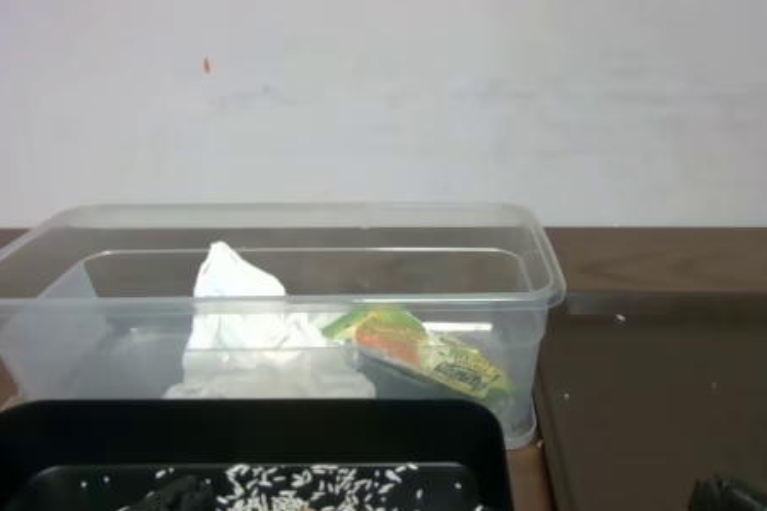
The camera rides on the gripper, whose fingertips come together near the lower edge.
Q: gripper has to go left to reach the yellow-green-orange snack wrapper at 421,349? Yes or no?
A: Yes
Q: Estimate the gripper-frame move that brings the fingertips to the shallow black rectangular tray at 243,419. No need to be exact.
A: In the end effector's own frame, reaching the shallow black rectangular tray at 243,419 takes a move of 12 centimetres to the left, 12 centimetres down and 18 centimetres forward.
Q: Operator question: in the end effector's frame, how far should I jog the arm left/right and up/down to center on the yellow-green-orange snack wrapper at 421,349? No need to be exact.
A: Move the gripper 2 centimetres to the left and 8 centimetres down.
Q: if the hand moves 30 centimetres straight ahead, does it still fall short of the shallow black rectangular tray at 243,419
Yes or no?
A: No
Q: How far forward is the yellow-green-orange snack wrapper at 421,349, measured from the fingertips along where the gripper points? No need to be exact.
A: About 19 centimetres, forward only.
